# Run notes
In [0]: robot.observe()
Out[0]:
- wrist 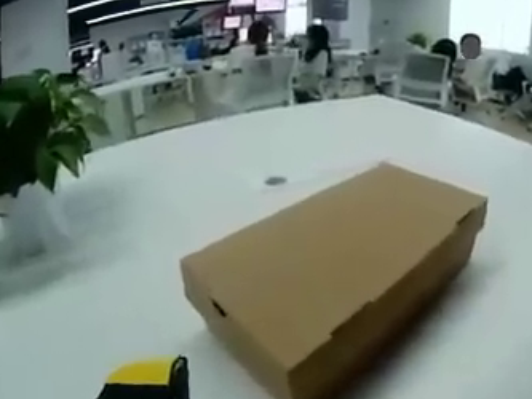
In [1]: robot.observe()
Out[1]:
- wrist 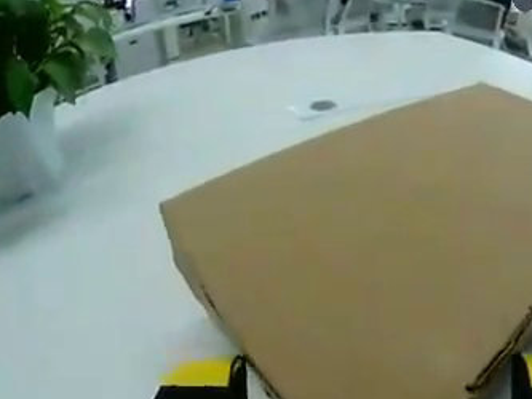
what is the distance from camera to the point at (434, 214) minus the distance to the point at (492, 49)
about -63.3 cm
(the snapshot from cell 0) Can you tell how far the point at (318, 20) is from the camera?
about 347.5 cm
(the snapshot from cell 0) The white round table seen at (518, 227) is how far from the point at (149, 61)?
about 604.1 cm
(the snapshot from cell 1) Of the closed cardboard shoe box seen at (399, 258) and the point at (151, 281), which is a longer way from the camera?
the point at (151, 281)
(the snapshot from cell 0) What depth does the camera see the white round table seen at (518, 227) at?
about 40.3 cm
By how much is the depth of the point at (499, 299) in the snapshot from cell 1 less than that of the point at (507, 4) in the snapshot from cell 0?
350.3 cm
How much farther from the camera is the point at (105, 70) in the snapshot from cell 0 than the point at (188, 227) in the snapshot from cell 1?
454.9 cm
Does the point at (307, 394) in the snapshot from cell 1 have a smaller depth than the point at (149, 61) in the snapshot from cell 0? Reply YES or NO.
YES
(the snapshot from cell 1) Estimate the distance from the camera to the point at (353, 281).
about 11.1 cm
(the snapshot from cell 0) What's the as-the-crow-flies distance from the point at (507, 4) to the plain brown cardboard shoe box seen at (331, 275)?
about 572.9 cm
